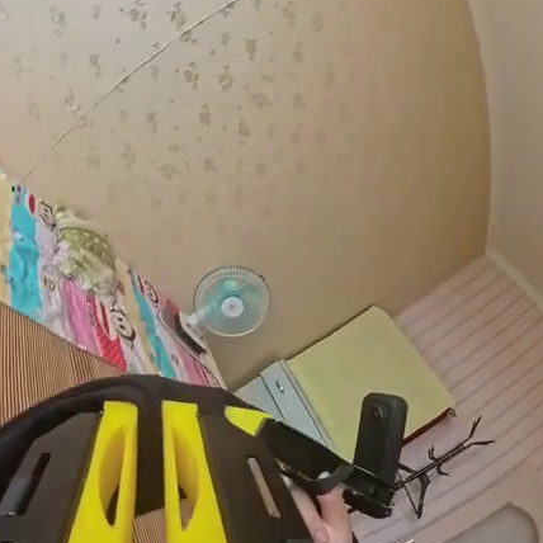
How far back from the lens is point (308, 138)? I need it in centimeters.
=> approximately 169 cm
If I'm looking through this camera, how far away is point (424, 277)? I need it in centimeters.
=> approximately 279 cm
Taking depth into account, what's the distance between point (454, 537) and point (440, 253)? I need it in centimeters.
=> approximately 197 cm
Need the camera-distance difference: point (440, 253) minus point (100, 112). I need it in centimeters.
=> approximately 146 cm
In this picture, how far from the camera is point (454, 537)? I need it in centimeters.
=> approximately 195 cm
Depth of point (392, 346) from the viewer? I need it in centimeters.
=> approximately 249 cm
what's the real distance point (327, 430) to point (308, 138)
I need it in centimeters.
=> approximately 173 cm
